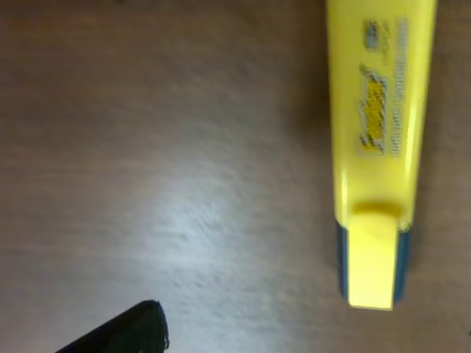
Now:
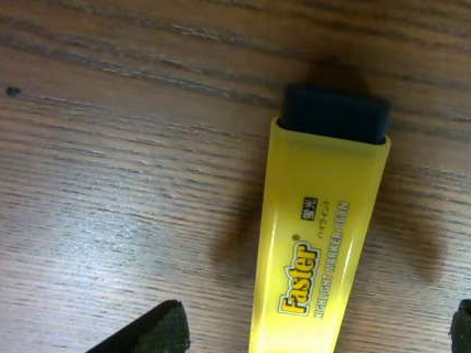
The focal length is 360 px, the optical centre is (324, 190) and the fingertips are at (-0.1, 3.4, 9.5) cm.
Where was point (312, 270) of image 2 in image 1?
[383, 103]
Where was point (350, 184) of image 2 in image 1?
out of view
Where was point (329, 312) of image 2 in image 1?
[404, 148]
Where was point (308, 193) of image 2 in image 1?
[367, 15]
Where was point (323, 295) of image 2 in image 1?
[396, 130]
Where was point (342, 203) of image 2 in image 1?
[400, 21]
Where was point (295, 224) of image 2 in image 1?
[359, 53]
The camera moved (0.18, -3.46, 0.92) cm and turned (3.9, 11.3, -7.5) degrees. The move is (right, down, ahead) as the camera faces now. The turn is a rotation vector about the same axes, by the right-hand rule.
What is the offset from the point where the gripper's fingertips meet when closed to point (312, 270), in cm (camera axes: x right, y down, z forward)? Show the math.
In image 1: (383, 103)
Lens distortion: small
Corrected for the turn = (383, 103) rotated by (-3.9, -11.3, 7.5) degrees = (320, 133)
Disparity in y = 133 - 270 = -137 px
Pixels from centre = 133 - 190 = -57 px
Depth = (focal length × move down - pixels from centre × move ahead) / disparity = (360 × (-3.46) - (-57) × 0.92) / (-137) = (-1245.6 - (-52.44)) / (-137) = -1193.16 / (-137) = 8.7 cm
Right of the camera = (x - centre x) × depth / focal length = (312 - 324) × 8.7 / 360 = -0.3 cm
Down from the camera = (y - centre y) × depth / focal length = (270 - 190) × 8.7 / 360 = 1.9 cm
Offset = (right, down, depth) - fingertips = (-0.3, 1.9, 8.7) - (-0.1, 3.4, 9.5) = (-0.2, -1.5, -0.8) cm
Between the fingers? maybe
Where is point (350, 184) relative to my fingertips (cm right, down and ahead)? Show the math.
In image 1: out of view, so can't triangulate
Depth by eye ≈ 7.6 cm
Right of the camera = (x - centre x) × depth / focal length = (350 - 324) × 7.6 / 360 = 0.5 cm
Down from the camera = (y - centre y) × depth / focal length = (184 - 190) × 7.6 / 360 = -0.1 cm
Offset = (right, down, depth) - fingertips = (0.5, -0.1, 7.6) - (-0.1, 3.4, 9.5) = (0.6, -3.5, -1.9) cm
Between the fingers? no
